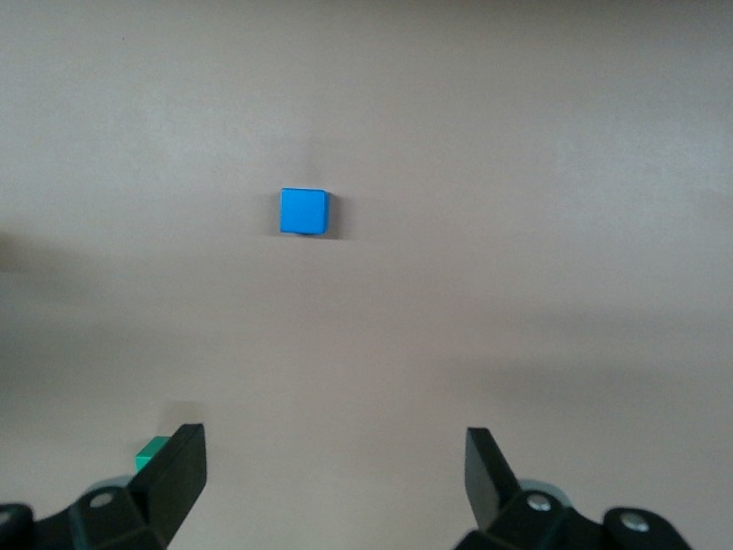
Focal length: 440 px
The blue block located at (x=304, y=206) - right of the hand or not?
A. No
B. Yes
A
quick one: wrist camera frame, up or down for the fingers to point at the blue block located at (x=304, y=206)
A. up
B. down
A
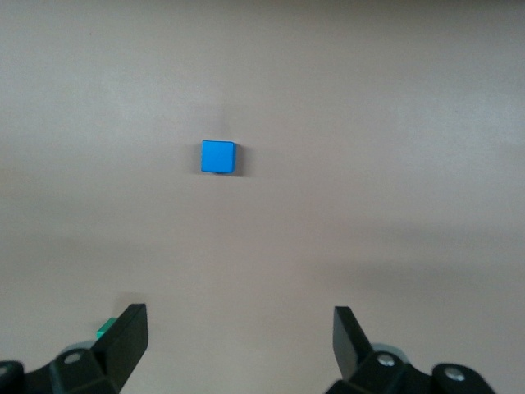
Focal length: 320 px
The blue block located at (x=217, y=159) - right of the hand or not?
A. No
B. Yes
A
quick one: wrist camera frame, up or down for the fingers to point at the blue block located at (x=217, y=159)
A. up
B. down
A
